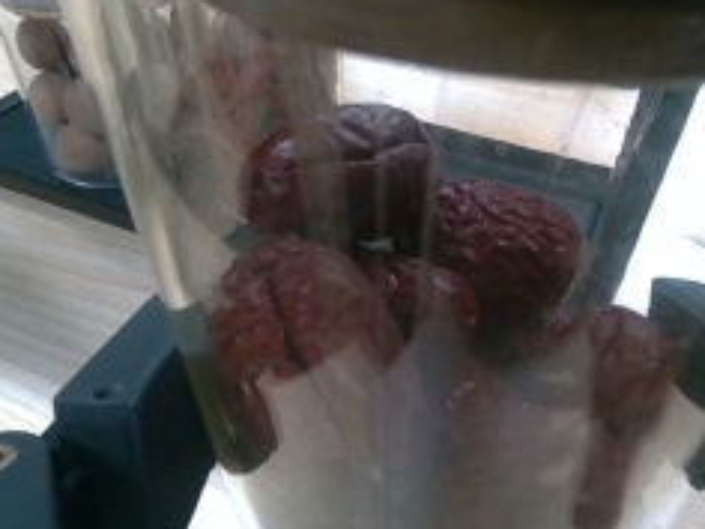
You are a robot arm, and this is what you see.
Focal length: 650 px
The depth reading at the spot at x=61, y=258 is 27 cm.
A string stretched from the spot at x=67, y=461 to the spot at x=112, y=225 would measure 23 cm.
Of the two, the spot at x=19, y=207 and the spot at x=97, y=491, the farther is the spot at x=19, y=207.
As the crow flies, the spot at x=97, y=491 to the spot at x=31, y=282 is 22 cm.
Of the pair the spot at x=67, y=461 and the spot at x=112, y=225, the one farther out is the spot at x=112, y=225.
